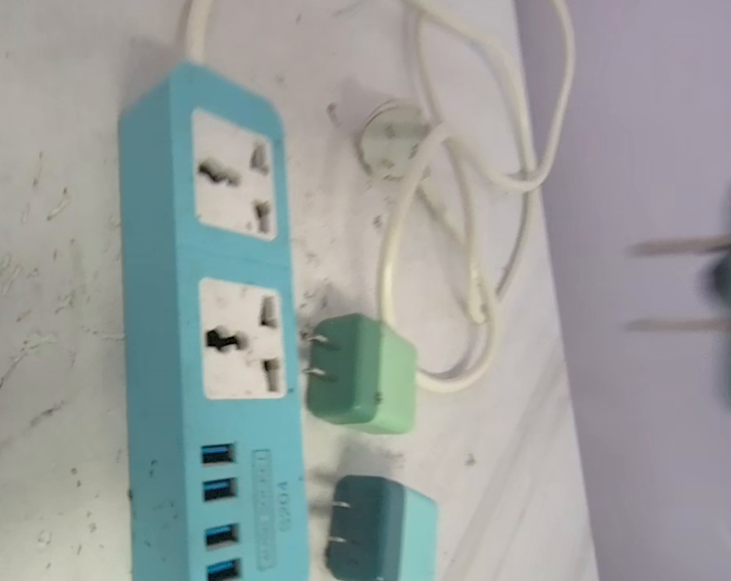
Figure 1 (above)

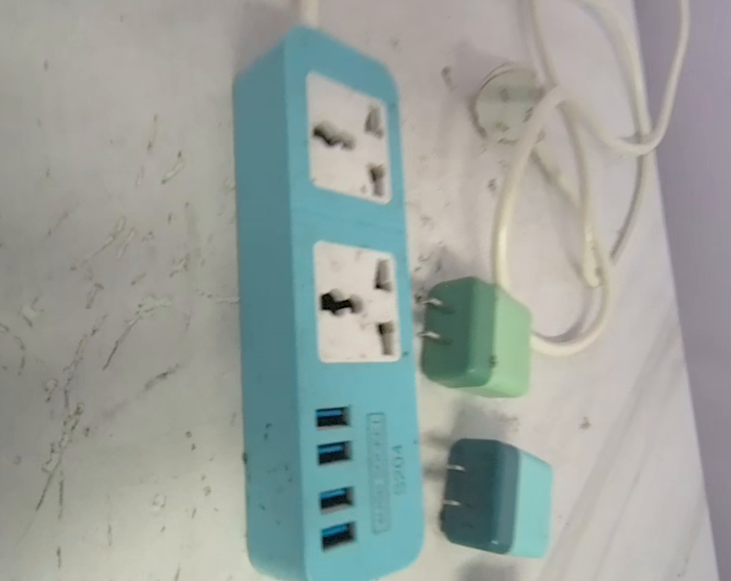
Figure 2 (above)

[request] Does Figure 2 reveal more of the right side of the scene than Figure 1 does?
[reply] no
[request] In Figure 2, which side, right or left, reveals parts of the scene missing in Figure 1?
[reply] left
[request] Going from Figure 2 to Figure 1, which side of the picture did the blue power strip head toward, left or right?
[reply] left
